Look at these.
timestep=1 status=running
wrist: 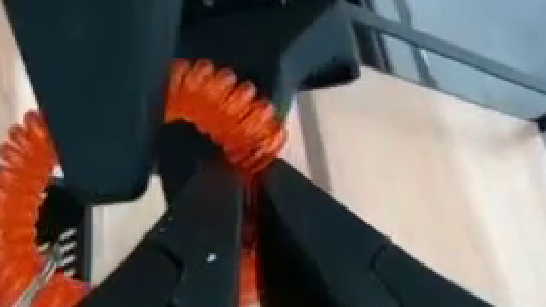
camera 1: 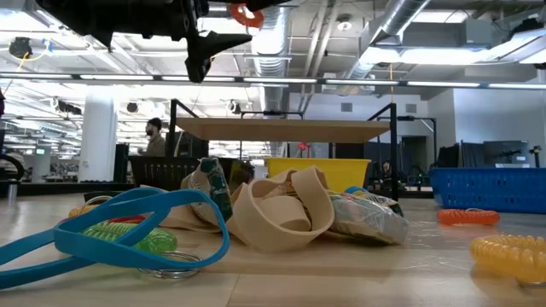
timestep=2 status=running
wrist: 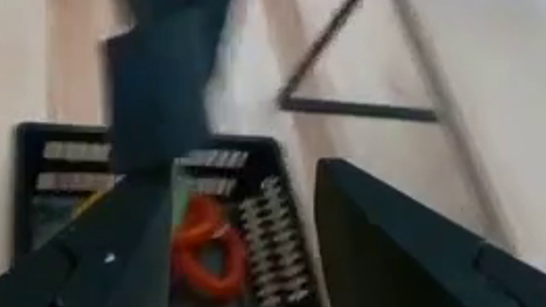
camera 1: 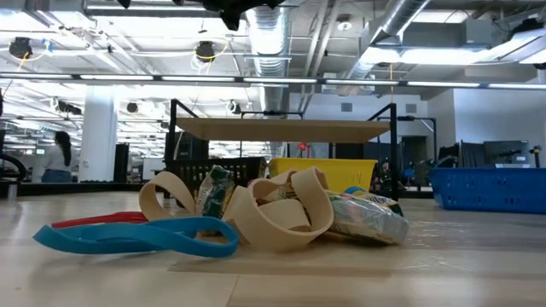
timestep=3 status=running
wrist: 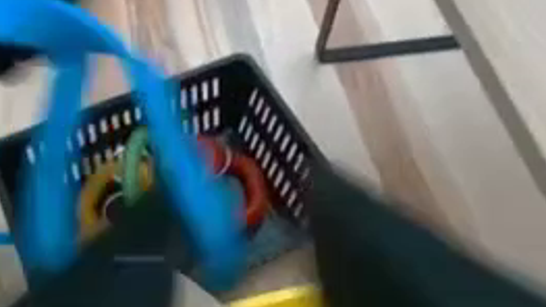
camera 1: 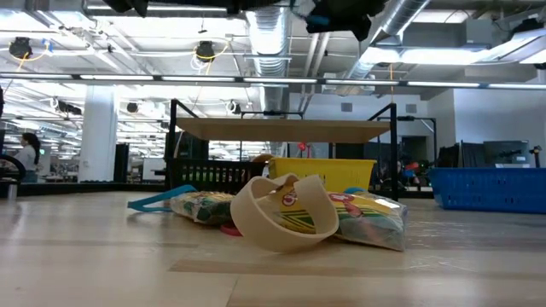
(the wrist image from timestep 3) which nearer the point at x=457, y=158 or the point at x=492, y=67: point at x=492, y=67
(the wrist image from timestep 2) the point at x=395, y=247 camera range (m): 0.078
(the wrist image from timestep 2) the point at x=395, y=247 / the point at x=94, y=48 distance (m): 0.411
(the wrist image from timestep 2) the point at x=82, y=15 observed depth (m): 0.468
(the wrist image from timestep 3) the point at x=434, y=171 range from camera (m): 0.426
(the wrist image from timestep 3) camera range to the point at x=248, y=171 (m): 0.390
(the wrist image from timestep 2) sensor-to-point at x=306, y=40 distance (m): 0.548
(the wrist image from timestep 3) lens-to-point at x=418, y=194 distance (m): 0.415
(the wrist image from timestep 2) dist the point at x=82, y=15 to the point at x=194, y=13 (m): 0.377
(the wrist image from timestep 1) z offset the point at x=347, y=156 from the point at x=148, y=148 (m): 0.227
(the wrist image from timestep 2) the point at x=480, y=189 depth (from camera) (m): 0.318
